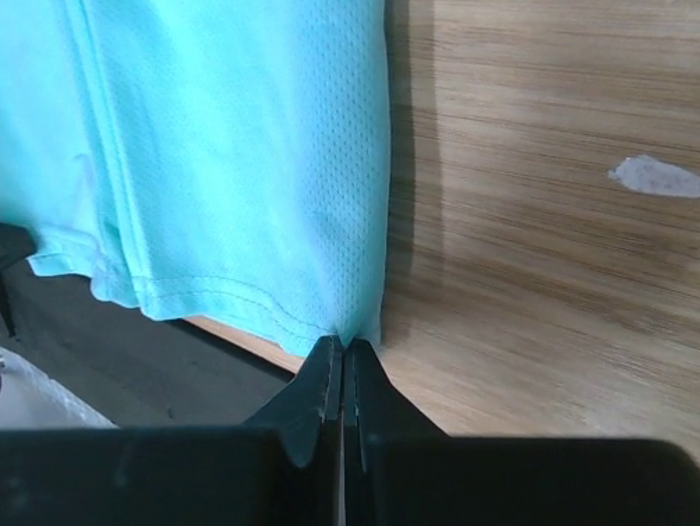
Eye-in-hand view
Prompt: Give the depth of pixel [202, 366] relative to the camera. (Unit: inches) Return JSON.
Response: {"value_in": 9.1}

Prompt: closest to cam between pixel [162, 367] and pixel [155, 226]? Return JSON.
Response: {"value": "pixel [155, 226]"}

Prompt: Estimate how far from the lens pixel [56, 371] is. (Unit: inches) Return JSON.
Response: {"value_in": 14.0}

